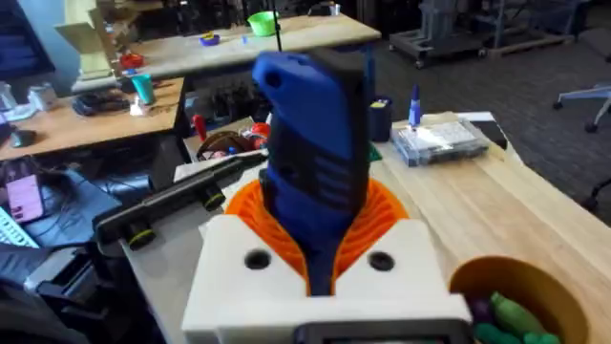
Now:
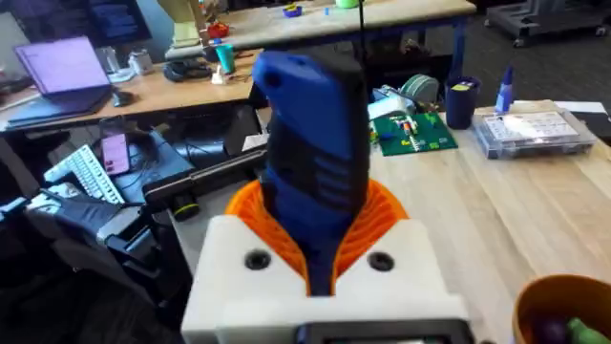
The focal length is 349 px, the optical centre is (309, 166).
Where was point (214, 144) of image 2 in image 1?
[137, 179]
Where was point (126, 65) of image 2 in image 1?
[25, 101]
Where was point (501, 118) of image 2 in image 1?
[415, 129]
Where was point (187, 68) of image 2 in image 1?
[100, 100]
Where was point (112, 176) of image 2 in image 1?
[22, 223]
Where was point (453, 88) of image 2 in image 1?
[372, 106]
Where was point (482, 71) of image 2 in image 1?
[392, 89]
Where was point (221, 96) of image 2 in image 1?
[142, 127]
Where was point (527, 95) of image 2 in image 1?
[431, 109]
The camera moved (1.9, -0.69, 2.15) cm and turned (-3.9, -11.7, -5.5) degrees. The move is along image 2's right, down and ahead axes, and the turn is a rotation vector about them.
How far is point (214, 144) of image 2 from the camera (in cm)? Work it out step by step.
Match in image 1: (137, 179)
Lens distortion: small
Corrected for the turn = (137, 179) rotated by (3.9, 11.7, 5.5) degrees = (219, 143)
Parallax in x = 219 − 214 = 5 px, too small to triangulate
Depth ≈ 150.5 cm
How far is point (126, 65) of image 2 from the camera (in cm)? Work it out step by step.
Match in image 1: (25, 101)
Lens distortion: small
Corrected for the turn = (25, 101) rotated by (3.9, 11.7, 5.5) degrees = (132, 65)
Parallax in x = 132 − 126 = 6 px, too small to triangulate
Depth ≈ 193.9 cm
